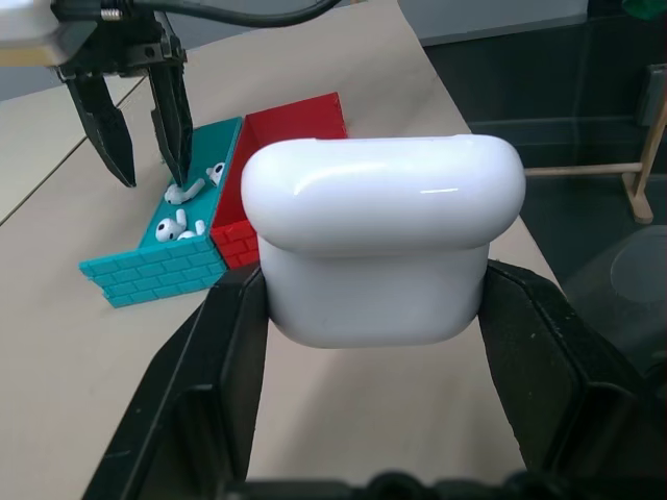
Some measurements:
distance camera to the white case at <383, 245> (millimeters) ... 73
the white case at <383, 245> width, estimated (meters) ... 0.047
